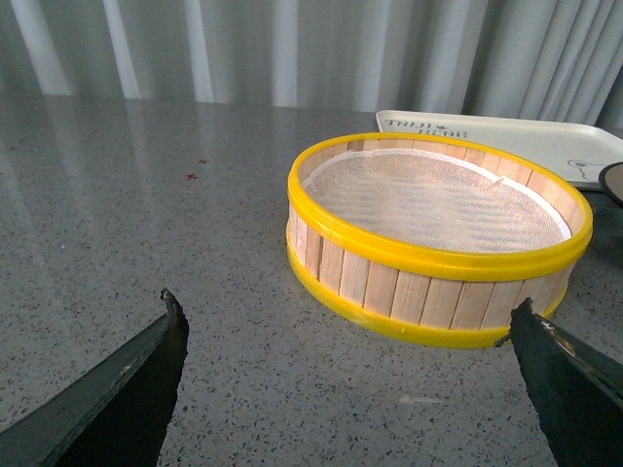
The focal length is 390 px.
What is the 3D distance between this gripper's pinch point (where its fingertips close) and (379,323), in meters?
0.142

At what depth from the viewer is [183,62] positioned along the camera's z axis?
0.692m

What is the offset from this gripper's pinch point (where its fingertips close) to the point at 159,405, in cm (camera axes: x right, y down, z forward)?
(-4.2, 1.5, -1.8)

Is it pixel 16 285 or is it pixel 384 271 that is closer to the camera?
pixel 384 271

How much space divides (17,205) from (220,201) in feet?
0.626

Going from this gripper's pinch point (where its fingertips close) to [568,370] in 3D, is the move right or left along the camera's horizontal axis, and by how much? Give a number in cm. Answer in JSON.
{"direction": "right", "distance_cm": 4.4}

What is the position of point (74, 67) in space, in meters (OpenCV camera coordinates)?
(-0.436, -0.316, 0.708)

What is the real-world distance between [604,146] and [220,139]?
0.605 meters

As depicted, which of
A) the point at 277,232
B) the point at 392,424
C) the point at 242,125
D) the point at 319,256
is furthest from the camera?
the point at 242,125

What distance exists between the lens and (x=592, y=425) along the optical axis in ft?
0.245

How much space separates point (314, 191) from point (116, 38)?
21.96 inches

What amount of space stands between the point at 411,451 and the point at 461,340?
7.6 cm

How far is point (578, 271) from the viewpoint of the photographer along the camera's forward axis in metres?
0.312

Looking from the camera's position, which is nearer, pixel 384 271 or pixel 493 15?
pixel 384 271

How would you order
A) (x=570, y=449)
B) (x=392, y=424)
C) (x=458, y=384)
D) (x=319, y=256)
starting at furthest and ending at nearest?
(x=319, y=256) → (x=458, y=384) → (x=392, y=424) → (x=570, y=449)

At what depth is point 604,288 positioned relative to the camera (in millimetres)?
295

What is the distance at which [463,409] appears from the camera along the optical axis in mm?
200

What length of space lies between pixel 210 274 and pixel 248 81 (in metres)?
0.533

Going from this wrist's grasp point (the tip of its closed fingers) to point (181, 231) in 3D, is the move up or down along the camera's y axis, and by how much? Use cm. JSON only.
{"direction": "up", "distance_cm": 2.9}

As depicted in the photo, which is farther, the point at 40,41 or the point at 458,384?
the point at 40,41

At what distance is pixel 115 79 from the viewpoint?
0.724 meters

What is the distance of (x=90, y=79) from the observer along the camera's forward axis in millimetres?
728

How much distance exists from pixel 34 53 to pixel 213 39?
0.324 meters

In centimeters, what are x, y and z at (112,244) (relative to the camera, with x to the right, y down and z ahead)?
(-16.2, 0.4, 31.5)

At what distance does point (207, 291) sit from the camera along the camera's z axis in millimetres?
270

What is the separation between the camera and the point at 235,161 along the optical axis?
0.484 m

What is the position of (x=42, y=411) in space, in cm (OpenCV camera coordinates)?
(-4.5, 2.9, 6.4)
